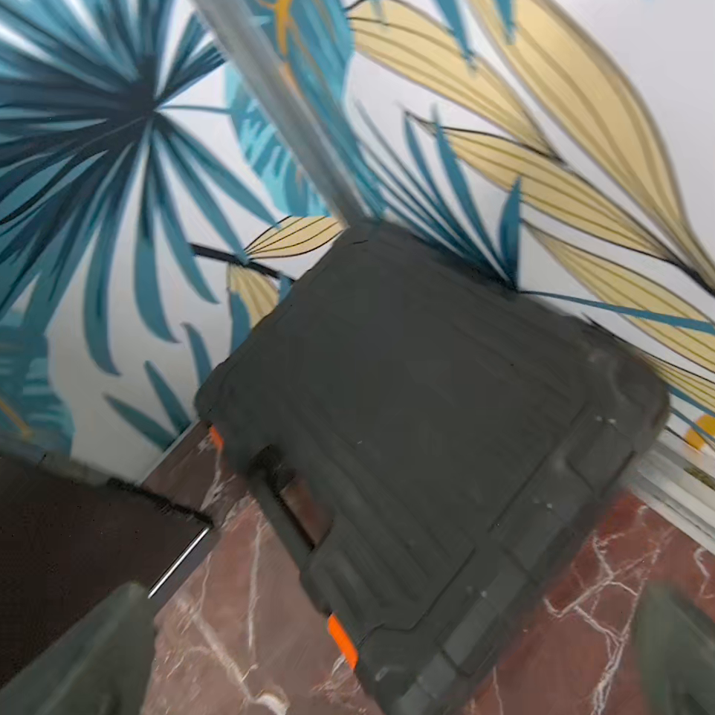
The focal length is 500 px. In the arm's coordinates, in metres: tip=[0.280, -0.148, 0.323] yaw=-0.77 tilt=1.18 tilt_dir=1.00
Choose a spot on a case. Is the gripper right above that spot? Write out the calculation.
Case: at (430, 456)
Spot straight below the gripper: (611, 711)
Gap right in the image ≈ -0.084 m
Gap up in the image ≈ 0.143 m
Image right, in the arm's axes = (cos(yaw), sin(yaw)) = (cos(-0.77), sin(-0.77)) = (0.718, -0.696)
Image up, in the arm's axes = (-sin(yaw), cos(yaw)) = (0.696, 0.718)
Move = gap right × image right + gap up × image up = -0.084 × (0.718, -0.696) + 0.143 × (0.696, 0.718) = (0.039, 0.161) m
Goal = tip + move = (0.280, -0.148) + (0.039, 0.161) = (0.319, 0.013) m
Length of the move = √(0.039² + 0.161²) = 0.166 m
Lined up (within 0.02 m)? 0.166 ≥ 0.02, so no
